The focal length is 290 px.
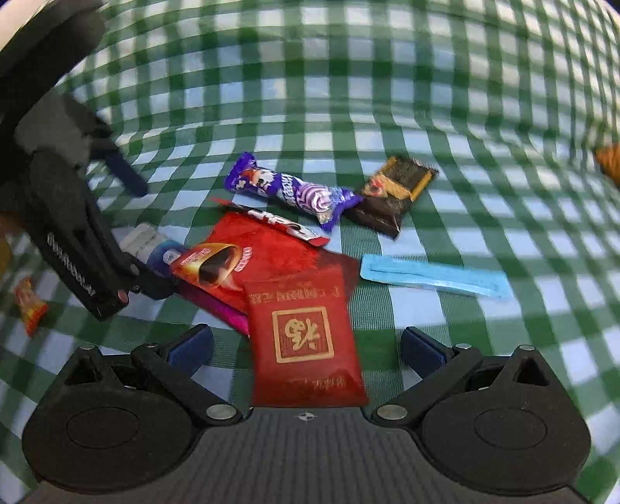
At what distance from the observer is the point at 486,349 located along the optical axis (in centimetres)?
13.9

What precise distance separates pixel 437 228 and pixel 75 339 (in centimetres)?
28.2

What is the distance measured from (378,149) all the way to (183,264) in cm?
24.9

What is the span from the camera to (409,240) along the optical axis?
207 mm

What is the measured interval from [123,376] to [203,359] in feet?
0.16

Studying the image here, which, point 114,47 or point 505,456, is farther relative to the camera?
point 114,47

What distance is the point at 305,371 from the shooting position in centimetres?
12.0

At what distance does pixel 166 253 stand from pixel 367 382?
0.538 feet

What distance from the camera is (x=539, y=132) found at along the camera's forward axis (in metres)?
0.33

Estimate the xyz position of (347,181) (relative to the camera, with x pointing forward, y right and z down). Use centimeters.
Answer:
(26.6, 3.8, -7.4)

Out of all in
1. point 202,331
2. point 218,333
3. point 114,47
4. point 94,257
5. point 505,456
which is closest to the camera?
point 505,456

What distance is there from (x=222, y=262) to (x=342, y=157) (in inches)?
7.55

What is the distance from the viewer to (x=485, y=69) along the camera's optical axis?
30.0 cm

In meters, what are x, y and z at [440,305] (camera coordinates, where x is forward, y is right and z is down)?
(0.164, 0.082, 0.028)

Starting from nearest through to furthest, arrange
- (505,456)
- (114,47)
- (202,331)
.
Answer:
(505,456) < (202,331) < (114,47)

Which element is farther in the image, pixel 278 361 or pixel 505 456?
pixel 278 361

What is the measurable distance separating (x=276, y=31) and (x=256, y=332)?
0.39 meters

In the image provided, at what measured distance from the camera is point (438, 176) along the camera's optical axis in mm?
276

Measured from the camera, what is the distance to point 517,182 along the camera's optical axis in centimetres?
26.8

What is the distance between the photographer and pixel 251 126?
1.155 ft

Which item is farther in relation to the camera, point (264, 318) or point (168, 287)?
point (168, 287)

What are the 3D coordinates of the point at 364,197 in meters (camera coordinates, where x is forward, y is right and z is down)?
(0.223, 0.045, -0.049)

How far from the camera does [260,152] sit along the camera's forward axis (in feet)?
1.04
